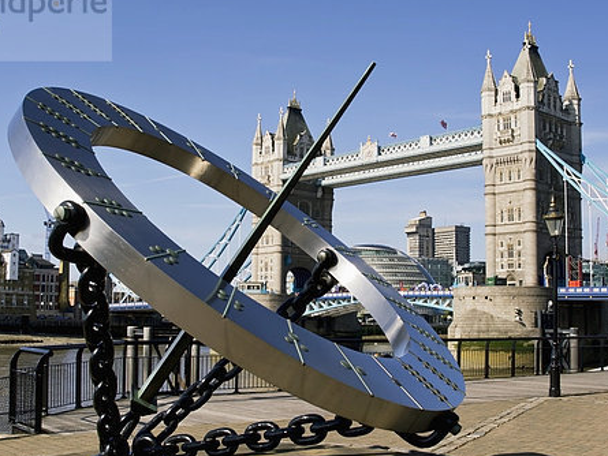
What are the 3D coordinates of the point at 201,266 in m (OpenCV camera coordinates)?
(-0.62, 0.24, 4.89)

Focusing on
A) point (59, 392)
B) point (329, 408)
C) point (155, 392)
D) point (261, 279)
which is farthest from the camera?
point (261, 279)

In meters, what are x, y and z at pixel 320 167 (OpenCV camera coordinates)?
(1.37, -5.08, 67.59)

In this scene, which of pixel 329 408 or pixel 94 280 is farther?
pixel 94 280

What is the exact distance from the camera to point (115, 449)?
539cm

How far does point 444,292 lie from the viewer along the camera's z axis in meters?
51.2

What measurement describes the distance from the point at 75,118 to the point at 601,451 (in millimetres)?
5448

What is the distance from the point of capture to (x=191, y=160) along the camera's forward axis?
7.14 metres

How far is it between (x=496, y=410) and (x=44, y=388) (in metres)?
5.51

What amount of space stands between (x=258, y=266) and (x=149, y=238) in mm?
68449

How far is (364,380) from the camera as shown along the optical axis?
460cm

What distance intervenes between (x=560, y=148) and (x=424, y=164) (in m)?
9.43

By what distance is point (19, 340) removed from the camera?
5950 centimetres

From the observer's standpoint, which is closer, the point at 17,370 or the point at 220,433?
the point at 220,433

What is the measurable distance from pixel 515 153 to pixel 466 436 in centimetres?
4624

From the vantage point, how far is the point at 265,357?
14.1ft

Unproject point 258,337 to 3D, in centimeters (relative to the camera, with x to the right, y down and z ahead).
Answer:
(-24, 58, 429)

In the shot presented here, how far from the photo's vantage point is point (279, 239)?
71.0 metres

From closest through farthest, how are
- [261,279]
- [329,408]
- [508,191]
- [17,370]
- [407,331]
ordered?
1. [329,408]
2. [407,331]
3. [17,370]
4. [508,191]
5. [261,279]

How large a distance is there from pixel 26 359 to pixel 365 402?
1159 inches

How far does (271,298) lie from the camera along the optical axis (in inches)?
2380

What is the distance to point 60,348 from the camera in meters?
9.63

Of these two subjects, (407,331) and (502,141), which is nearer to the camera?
(407,331)
